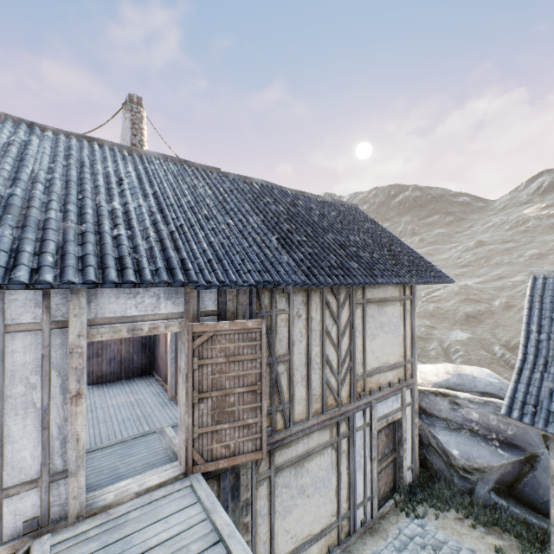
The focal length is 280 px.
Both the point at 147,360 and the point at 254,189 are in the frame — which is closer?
the point at 254,189

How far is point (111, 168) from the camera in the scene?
5219 mm

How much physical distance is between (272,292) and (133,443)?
3752 mm

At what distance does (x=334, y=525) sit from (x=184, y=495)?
410 cm

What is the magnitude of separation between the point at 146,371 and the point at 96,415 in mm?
2589

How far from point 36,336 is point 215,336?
6.88 ft

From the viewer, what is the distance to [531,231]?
59688 millimetres

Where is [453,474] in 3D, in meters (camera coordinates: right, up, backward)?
(4.93, -5.54, -7.76)

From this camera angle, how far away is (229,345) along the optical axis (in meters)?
4.26

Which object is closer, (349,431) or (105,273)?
(105,273)

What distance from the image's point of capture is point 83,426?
335 centimetres

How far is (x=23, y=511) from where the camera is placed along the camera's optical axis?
3.07m

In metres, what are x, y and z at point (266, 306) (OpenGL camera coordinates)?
(-0.20, -0.54, -5.00)

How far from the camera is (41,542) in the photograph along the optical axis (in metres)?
2.99

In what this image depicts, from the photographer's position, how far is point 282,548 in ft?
16.9

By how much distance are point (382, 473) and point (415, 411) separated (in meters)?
1.97

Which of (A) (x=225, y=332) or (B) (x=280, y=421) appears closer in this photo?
(A) (x=225, y=332)

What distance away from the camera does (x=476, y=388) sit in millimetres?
9109

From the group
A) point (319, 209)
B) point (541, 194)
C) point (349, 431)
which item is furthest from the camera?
point (541, 194)

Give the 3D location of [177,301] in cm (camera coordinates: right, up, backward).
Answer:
(-146, -36, -409)

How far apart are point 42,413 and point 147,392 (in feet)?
14.7

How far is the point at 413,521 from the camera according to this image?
266 inches

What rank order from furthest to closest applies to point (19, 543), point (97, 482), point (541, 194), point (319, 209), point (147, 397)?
point (541, 194) → point (319, 209) → point (147, 397) → point (97, 482) → point (19, 543)
